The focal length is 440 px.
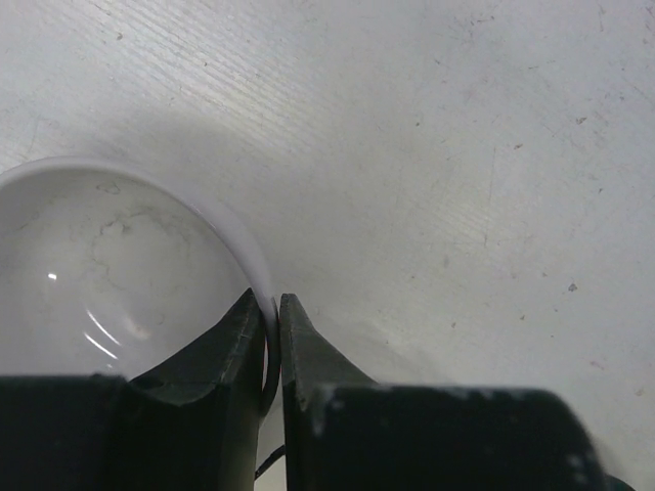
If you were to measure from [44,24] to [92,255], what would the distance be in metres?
0.09

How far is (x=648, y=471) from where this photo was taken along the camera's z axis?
0.30 meters

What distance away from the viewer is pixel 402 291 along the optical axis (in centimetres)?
22.0

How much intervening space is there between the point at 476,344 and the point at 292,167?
13.6 centimetres

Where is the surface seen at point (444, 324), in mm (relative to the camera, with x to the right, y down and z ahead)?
(59, 40, 231)

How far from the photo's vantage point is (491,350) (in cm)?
24.3

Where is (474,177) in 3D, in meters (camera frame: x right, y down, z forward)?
(0.068, -0.032, 0.214)

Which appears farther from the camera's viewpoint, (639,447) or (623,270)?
(639,447)

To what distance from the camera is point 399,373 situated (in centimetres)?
23.2

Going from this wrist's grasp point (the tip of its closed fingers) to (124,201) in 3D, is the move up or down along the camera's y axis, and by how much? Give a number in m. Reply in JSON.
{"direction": "up", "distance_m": 0.035}

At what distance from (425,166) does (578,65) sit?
0.09 meters

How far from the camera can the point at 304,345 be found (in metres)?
0.09

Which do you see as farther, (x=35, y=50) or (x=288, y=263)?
(x=288, y=263)

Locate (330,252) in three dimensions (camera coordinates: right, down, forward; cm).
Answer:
(0.1, 0.3, 20.4)

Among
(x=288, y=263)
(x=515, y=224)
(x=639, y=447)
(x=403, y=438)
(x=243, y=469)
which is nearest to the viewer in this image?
(x=403, y=438)

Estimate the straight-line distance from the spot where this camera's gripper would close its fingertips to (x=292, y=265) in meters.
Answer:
0.05

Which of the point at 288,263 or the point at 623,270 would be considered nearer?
the point at 288,263

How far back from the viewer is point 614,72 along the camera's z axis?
218 mm

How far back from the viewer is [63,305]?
160mm

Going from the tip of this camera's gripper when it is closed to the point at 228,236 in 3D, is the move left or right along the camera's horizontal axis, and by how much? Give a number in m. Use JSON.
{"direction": "left", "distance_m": 0.021}

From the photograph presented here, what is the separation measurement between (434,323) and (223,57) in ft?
0.52

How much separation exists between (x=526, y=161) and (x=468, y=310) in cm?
7.8

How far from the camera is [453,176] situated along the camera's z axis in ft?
0.69

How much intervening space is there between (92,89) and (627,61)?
0.24 metres

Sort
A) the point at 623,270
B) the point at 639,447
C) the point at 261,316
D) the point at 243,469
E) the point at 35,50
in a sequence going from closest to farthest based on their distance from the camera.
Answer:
the point at 243,469 < the point at 261,316 < the point at 35,50 < the point at 623,270 < the point at 639,447

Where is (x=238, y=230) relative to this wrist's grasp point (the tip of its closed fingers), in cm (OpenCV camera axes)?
(-1.8, -2.5, 3.4)

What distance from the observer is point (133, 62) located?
16.3 cm
